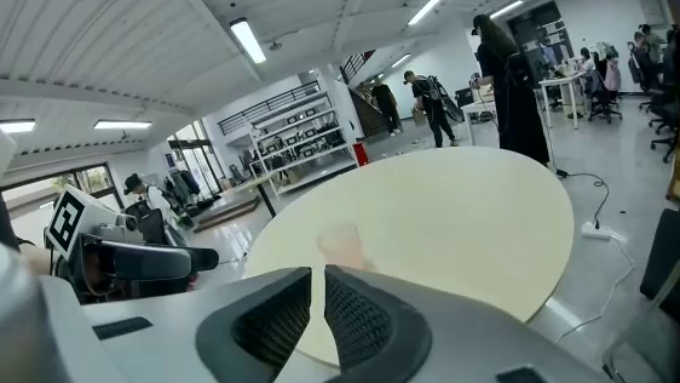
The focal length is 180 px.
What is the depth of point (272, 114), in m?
3.95
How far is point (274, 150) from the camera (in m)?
4.10
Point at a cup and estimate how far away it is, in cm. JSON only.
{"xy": [343, 243], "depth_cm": 28.0}
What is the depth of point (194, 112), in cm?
397.8
